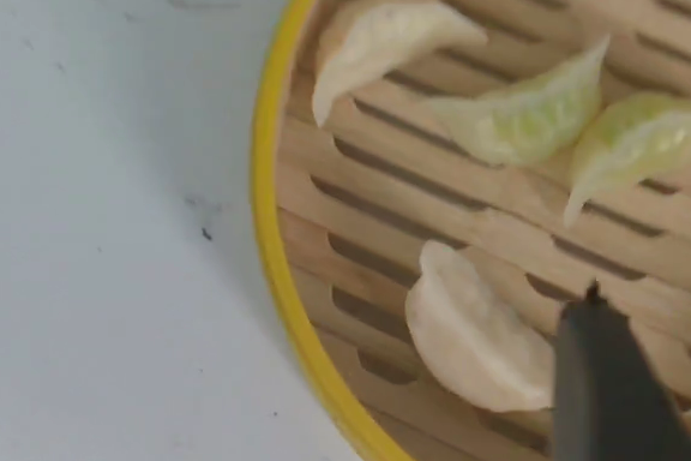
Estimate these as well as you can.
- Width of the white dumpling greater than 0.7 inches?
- Yep.
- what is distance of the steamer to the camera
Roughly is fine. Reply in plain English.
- The steamer appears at a camera distance of 13 inches.
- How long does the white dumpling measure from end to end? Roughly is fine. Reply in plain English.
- The real-world length of the white dumpling comes to approximately 2 inches.
